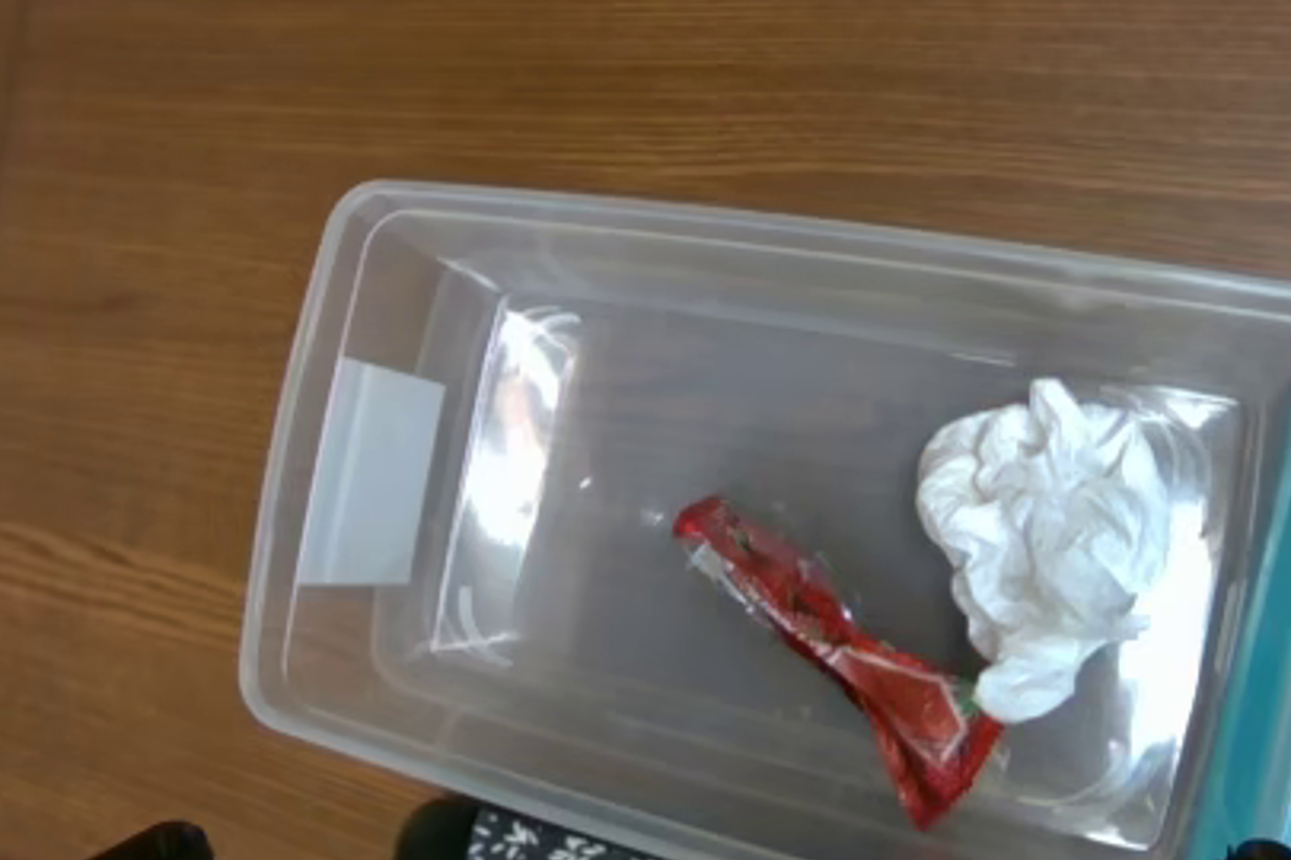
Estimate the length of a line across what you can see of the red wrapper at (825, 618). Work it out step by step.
True size ≈ 12.8 cm
Edges: (726, 503), (969, 785)
Apparent size = sqrt((969 - 726)^2 + (785 - 503)^2) = 372 px
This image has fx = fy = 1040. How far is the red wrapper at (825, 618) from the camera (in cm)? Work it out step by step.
Depth = focal length * true size / apparent size = 1040 * 12.8 / 372 = 35.8 cm
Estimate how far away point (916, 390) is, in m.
0.385
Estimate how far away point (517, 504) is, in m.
0.429
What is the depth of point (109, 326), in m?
0.511
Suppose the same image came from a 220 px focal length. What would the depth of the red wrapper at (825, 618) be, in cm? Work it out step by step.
Depth = focal length * true size / apparent size = 220 * 12.8 / 372 = 7.6 cm
